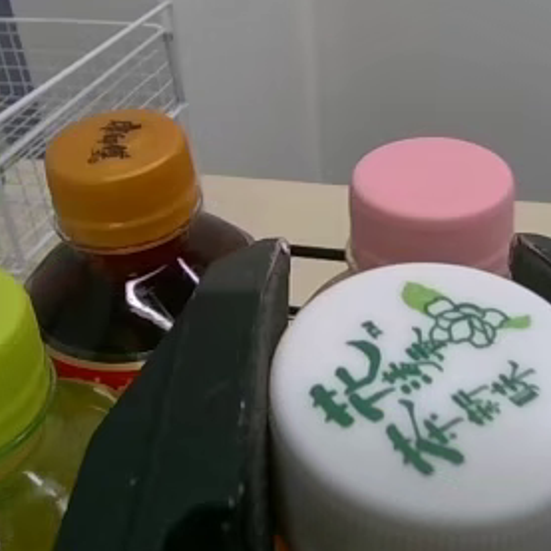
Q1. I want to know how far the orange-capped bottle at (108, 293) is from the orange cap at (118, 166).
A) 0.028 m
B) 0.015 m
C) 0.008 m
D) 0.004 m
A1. A) 0.028 m

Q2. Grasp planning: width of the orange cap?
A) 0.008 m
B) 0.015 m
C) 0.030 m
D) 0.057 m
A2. C) 0.030 m

